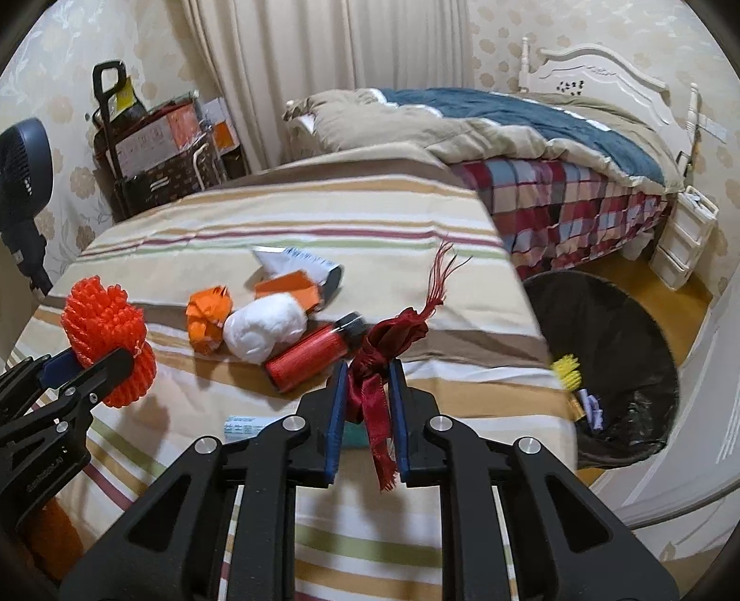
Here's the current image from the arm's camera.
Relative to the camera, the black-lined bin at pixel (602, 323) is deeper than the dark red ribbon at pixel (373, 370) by 20 cm.
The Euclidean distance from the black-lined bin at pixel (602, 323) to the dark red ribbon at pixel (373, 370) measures 39 cm.
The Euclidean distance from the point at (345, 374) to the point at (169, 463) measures 15 cm.
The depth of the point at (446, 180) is 36 cm.
